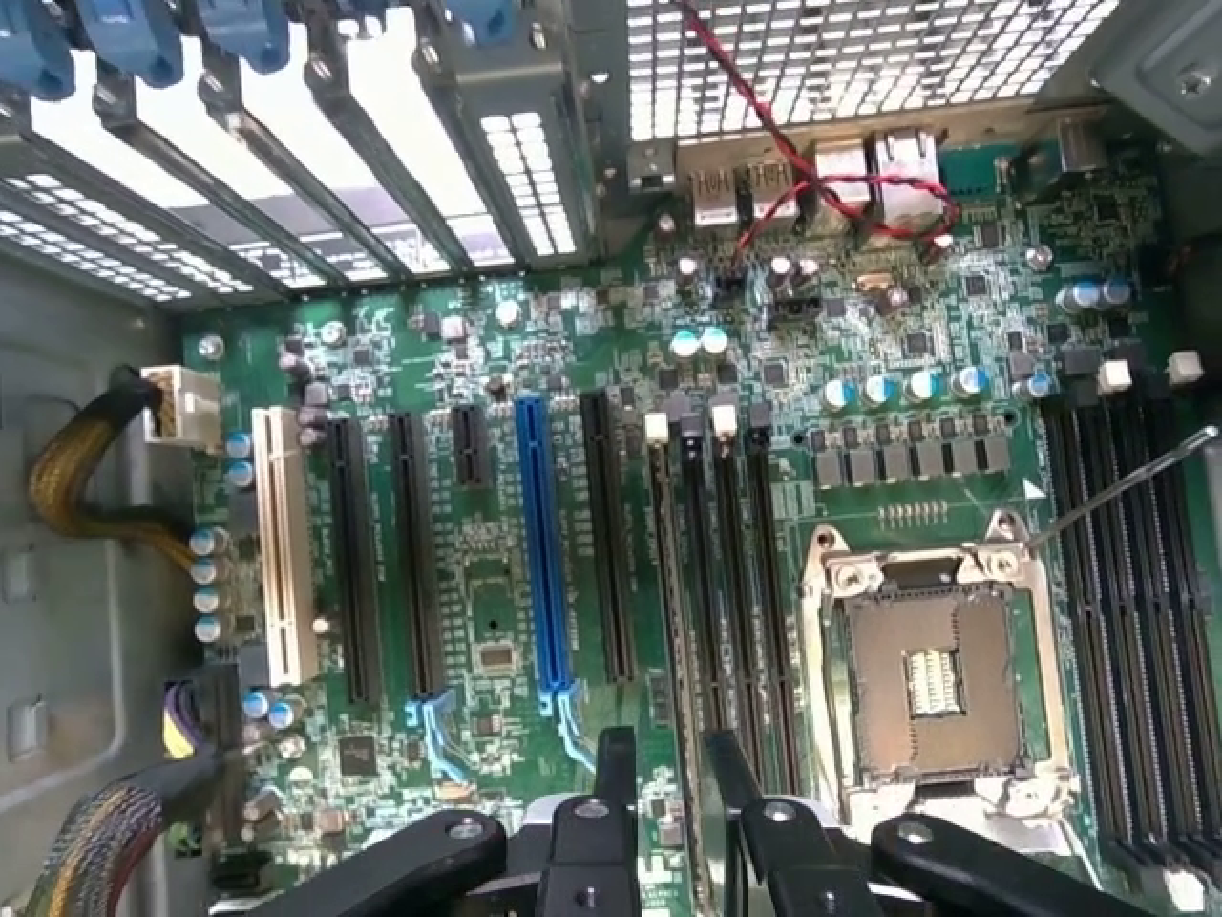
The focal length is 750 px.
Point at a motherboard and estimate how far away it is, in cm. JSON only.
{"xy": [676, 491], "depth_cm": 23.9}
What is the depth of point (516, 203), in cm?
19.4
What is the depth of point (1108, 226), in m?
0.239
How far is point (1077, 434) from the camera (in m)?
0.233
